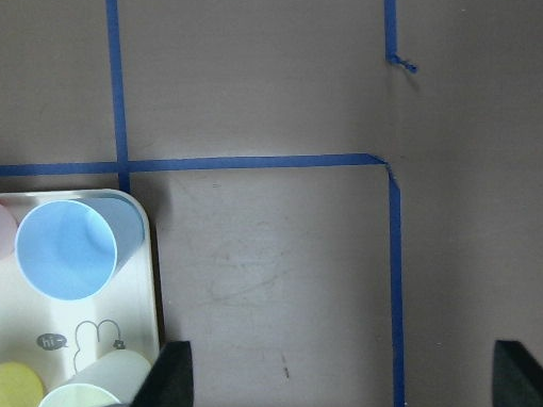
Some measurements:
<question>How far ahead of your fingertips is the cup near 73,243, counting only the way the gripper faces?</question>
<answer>10 inches more.</answer>
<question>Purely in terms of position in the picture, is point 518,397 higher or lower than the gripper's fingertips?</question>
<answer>In the picture, point 518,397 appears lower than the gripper's fingertips.</answer>
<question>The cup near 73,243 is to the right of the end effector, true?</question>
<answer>no</answer>
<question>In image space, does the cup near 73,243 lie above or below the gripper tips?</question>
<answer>In the image, the cup near 73,243 is above the gripper tips.</answer>
